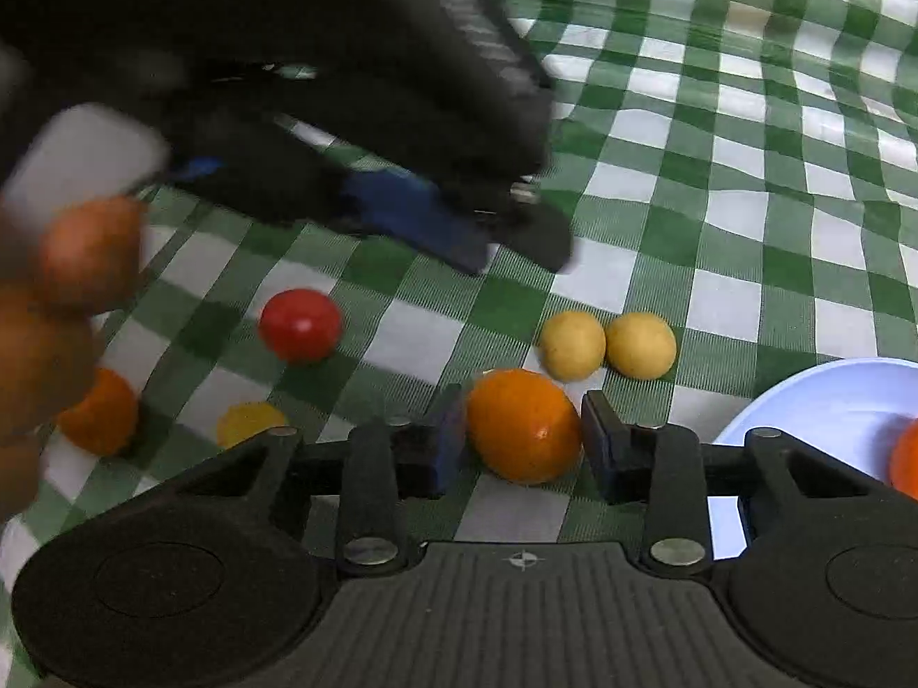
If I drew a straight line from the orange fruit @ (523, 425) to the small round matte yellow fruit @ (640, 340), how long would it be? 3.1 inches
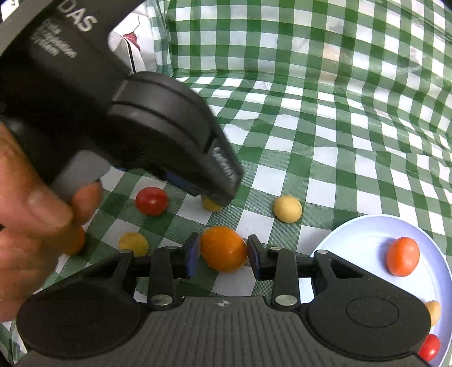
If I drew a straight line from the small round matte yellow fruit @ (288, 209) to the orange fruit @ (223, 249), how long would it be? 3.5 inches
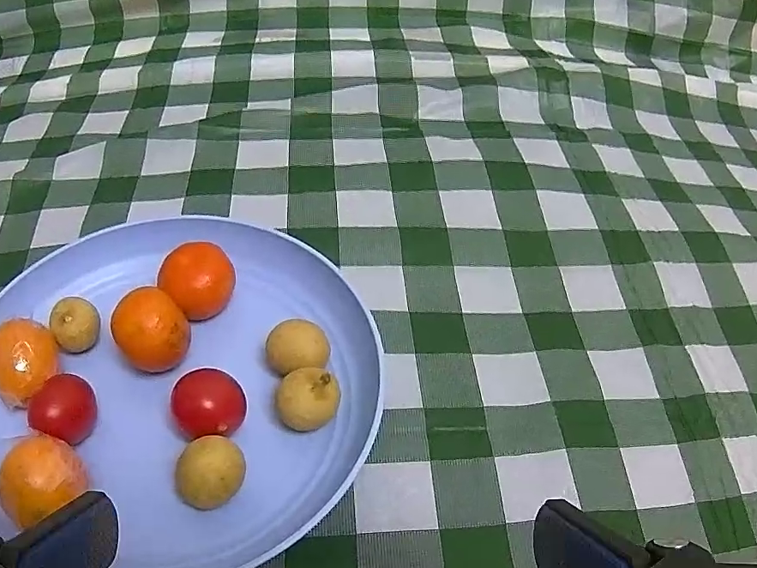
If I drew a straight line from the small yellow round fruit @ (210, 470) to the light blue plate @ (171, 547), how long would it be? 1.4 inches
